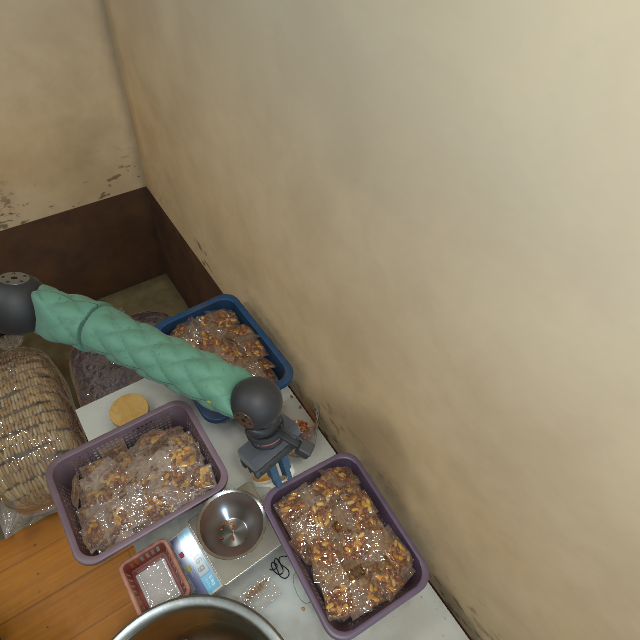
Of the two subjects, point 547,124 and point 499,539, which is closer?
point 547,124

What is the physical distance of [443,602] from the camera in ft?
3.95

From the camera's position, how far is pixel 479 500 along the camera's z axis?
0.88 m

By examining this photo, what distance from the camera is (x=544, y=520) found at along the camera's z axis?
75.3 cm

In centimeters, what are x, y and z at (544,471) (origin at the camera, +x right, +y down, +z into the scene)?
(30.9, 20.8, 70.8)

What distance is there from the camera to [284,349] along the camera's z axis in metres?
1.43

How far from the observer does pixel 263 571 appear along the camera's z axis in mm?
1160

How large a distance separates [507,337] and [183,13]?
960 millimetres

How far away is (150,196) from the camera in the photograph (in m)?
2.06

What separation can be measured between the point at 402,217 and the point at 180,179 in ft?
3.51

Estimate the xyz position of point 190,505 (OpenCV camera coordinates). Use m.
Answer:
(-0.287, 0.411, 1.141)

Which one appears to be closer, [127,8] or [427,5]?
[427,5]

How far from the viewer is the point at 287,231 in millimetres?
1098

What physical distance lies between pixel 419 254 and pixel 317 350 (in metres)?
0.53

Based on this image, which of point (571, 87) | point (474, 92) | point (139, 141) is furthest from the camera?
point (139, 141)

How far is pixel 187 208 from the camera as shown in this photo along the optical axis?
5.504 feet

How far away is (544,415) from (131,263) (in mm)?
2003

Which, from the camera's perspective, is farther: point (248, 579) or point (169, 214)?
point (169, 214)

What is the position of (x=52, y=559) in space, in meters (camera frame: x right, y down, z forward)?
(-0.852, 0.763, 1.640)

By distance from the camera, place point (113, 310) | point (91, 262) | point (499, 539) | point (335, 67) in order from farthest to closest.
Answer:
point (91, 262) > point (113, 310) > point (499, 539) > point (335, 67)

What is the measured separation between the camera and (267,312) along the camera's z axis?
56.08 inches

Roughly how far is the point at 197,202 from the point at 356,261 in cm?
82.4

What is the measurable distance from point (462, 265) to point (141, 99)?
1350 mm
